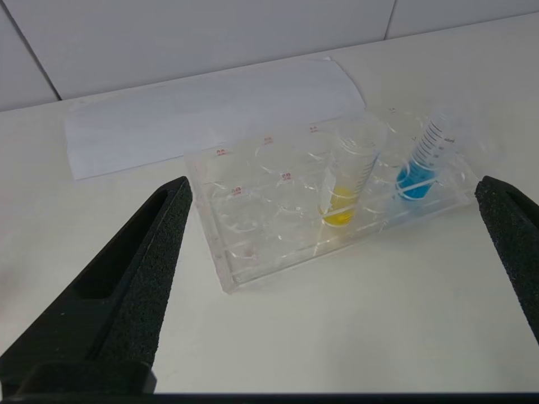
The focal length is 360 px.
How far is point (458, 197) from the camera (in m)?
0.36
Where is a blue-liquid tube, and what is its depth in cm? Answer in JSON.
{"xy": [435, 142], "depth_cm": 25.4}
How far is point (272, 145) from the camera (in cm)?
36.9
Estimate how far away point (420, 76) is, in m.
0.46
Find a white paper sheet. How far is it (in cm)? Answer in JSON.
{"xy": [136, 129], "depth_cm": 35.9}
